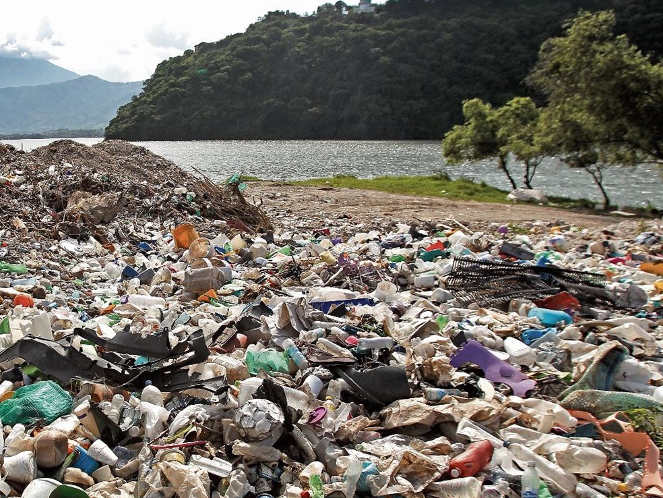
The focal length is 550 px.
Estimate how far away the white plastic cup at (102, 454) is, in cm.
255.5
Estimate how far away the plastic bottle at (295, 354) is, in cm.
348.6
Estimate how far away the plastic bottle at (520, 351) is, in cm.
376.8
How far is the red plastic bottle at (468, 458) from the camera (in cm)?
254.7
